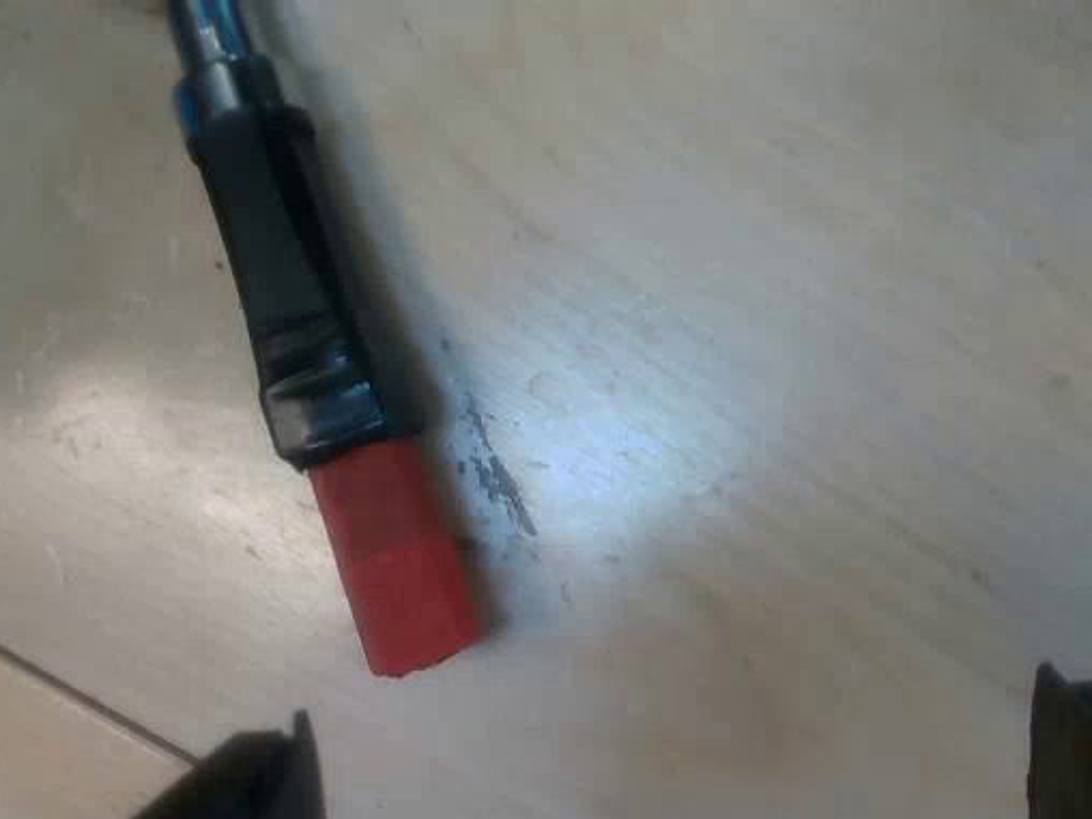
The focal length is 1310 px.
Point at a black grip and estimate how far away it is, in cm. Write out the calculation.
Location: (323, 407)
Opposite edges: (232, 110), (349, 447)
Span in the image = sqrt((349 - 232)^2 + (447 - 110)^2) = 357 px
Actual span: about 7.2 cm
Depth = focal length * actual span / span in the image = 1310 * 7.2 / 357 = 26.4 cm
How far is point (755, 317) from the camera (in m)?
0.28
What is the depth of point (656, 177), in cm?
28.3
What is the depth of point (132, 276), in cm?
29.7
